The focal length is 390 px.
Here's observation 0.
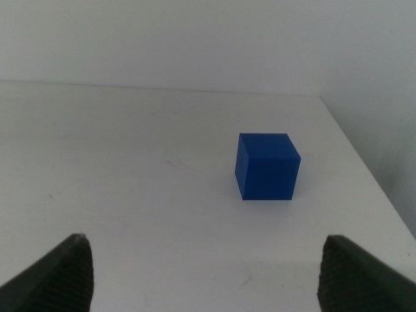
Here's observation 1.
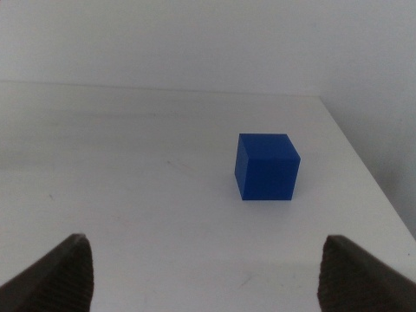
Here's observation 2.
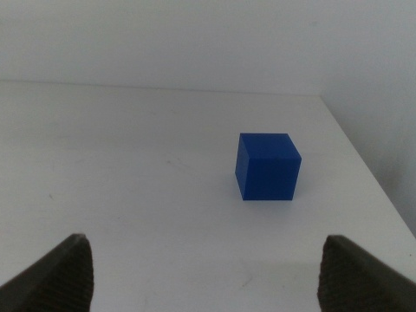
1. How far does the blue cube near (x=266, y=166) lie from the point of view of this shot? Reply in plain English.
Along the camera's viewing axis, the blue cube near (x=266, y=166) is 38.1 cm out.
